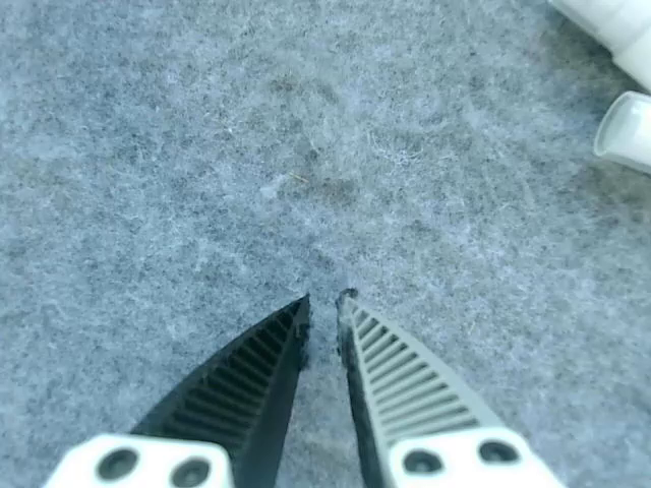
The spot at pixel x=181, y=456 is 6.3 centimetres above the floor.
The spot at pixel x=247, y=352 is 2.9 centimetres above the floor.
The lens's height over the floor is 13.4 centimetres.
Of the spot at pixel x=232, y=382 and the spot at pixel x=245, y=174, the spot at pixel x=232, y=382 is higher.
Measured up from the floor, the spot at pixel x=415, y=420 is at 4.7 centimetres.
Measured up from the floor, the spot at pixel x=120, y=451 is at 6.2 centimetres.
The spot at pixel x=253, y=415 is 4.3 centimetres above the floor.
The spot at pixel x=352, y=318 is 1.6 centimetres above the floor.
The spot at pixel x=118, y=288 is 0.0 centimetres above the floor.
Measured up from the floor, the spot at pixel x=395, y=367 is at 3.3 centimetres.
